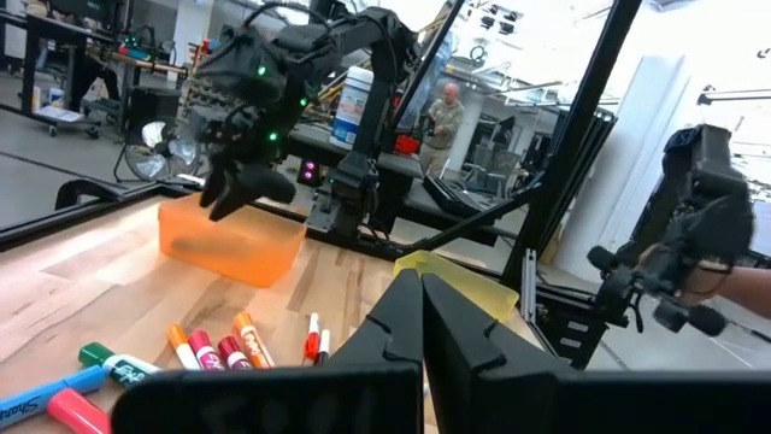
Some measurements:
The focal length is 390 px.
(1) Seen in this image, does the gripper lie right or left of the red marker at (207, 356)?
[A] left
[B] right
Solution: [B] right
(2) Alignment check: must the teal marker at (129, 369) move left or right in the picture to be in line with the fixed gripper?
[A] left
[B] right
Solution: [B] right
